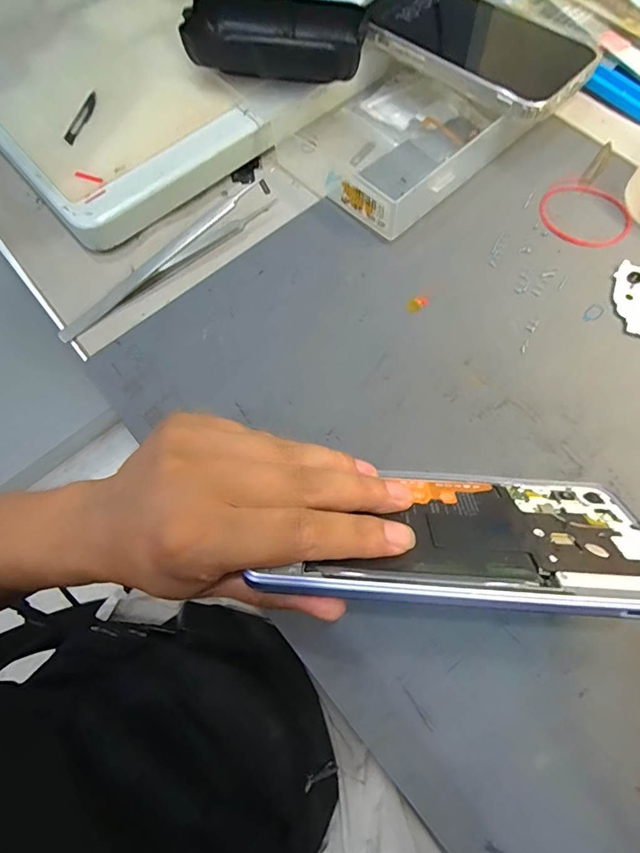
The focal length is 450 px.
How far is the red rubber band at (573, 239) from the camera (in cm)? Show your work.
Edge pixels: (541, 198), (626, 236)
True size: about 5.7 cm
Apparent size = sqrt((626 - 541)^2 + (236 - 198)^2) = 93 px
Depth = focal length * true size / apparent size = 450 * 5.7 / 93 = 27.6 cm
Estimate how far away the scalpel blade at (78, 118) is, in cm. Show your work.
Edge pixels: (96, 94), (66, 142)
True size: about 3.6 cm
Apparent size = sqrt((96 - 66)^2 + (142 - 94)^2) = 57 px
Depth = focal length * true size / apparent size = 450 * 3.6 / 57 = 28.4 cm
